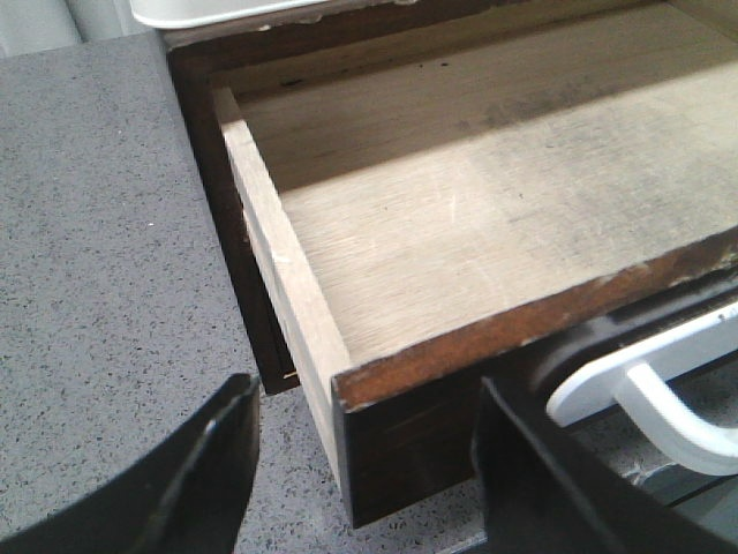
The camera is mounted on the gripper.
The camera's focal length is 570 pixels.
### Is the white handle @ (700, 444) closer to the image's left edge than to its right edge?
A) no
B) yes
A) no

### Suppose a toy car drives from the white handle @ (700, 444) straight to the photo's left side. Does it have to cross the middle of the photo?
A) yes
B) no
A) yes

